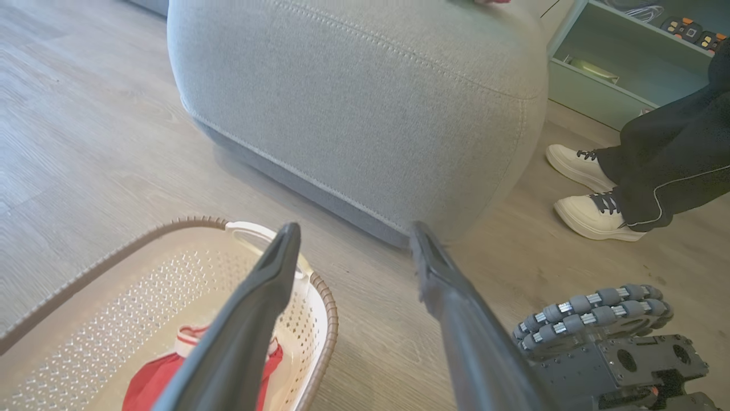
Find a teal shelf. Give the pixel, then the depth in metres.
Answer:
(621, 69), 1.294 metres

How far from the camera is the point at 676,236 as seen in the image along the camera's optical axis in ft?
2.754

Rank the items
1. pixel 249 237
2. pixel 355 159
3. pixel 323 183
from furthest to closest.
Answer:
pixel 323 183, pixel 355 159, pixel 249 237

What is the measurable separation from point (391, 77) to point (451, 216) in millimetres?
193

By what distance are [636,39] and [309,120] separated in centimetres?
165.0

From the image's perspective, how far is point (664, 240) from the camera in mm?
808

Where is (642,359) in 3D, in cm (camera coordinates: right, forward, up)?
(32.7, 30.8, -18.9)

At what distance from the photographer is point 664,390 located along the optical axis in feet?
1.023

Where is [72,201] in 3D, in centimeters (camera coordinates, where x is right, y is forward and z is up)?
(-49.0, 44.8, -0.6)

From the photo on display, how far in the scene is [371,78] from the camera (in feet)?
1.043

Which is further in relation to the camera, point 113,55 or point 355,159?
point 113,55

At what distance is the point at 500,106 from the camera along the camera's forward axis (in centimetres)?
29.7

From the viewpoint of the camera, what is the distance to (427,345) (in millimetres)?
434

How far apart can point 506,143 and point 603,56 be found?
60.54 inches

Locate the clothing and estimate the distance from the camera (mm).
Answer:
(154, 382), 284 mm

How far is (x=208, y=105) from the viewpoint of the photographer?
458 millimetres

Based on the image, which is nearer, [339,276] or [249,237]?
[249,237]

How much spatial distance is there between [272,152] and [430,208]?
0.871 ft

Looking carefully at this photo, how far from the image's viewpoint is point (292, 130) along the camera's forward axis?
0.405 meters
